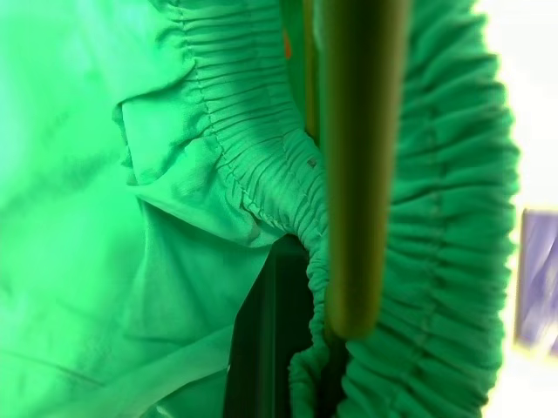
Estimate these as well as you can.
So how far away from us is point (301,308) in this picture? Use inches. about 3 in
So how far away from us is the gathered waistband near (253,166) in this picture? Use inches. about 4 in
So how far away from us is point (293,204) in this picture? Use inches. about 3 in
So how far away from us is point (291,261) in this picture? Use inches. about 3 in
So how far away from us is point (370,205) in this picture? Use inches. about 3 in
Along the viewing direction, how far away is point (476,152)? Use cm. about 6 cm
